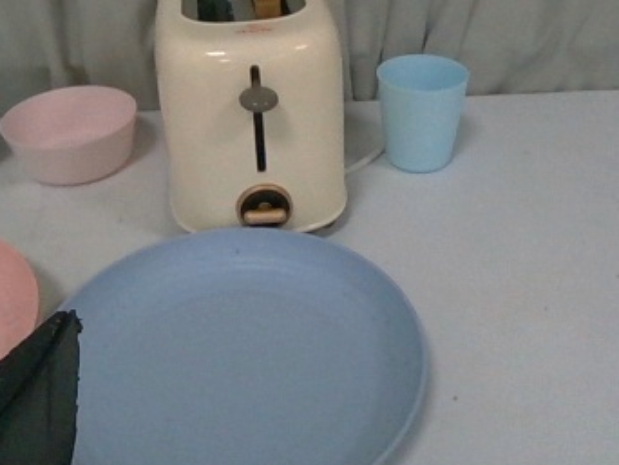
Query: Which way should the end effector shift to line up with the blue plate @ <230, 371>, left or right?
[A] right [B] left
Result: [B]
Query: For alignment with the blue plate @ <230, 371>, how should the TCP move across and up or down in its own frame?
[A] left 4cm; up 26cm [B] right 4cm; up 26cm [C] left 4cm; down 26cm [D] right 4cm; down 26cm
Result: [C]
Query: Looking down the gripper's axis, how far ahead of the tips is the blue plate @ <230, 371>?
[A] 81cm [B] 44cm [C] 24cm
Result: [C]
